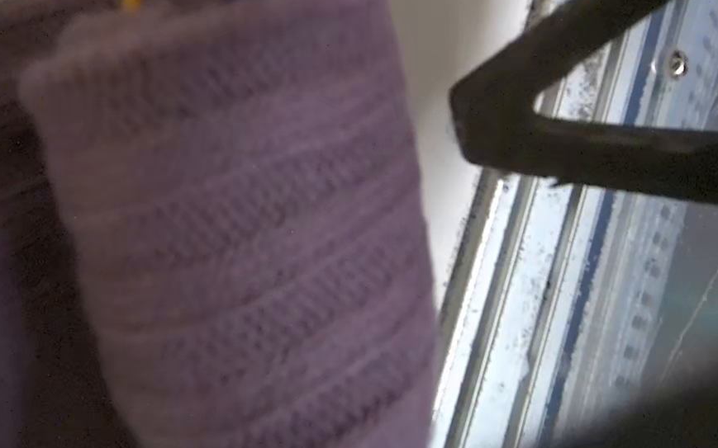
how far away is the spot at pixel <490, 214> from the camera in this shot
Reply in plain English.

I'd estimate 6.1 in.

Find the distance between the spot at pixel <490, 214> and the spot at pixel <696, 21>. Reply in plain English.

Around 5.1 in, point to point.

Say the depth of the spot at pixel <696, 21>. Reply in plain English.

8.4 in from the camera.

